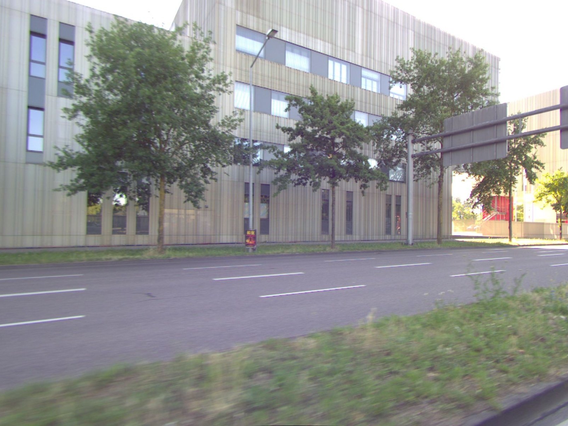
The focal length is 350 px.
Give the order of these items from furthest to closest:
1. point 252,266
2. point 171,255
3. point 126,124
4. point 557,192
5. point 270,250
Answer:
point 557,192, point 270,250, point 171,255, point 126,124, point 252,266

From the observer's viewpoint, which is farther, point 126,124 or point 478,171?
point 478,171

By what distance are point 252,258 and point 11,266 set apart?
840 centimetres

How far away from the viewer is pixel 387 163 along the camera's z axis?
90.4ft

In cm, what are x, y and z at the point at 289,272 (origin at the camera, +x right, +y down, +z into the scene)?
(17, 170, 1034)

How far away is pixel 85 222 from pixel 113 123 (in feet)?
30.5

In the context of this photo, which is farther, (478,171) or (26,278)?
(478,171)

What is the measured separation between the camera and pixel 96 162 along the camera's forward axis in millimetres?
14825

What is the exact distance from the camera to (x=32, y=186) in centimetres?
1944

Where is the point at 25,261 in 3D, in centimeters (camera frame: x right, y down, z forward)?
(-901, 162, 1253)

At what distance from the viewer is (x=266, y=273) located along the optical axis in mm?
10141

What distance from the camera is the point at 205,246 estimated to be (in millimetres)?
19345

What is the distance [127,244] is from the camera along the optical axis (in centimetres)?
1835

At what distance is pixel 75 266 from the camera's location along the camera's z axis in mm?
11981

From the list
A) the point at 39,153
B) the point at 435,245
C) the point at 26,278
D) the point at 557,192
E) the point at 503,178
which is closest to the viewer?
the point at 26,278

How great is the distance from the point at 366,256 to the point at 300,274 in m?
7.45

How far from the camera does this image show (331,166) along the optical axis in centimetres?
1965

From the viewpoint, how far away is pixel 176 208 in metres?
23.2

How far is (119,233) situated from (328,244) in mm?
12670

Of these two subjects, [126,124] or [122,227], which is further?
[122,227]

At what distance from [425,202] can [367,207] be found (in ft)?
26.5

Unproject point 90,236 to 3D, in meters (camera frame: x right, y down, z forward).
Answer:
(-11.21, 1.33, 20.77)

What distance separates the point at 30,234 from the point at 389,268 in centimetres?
1896
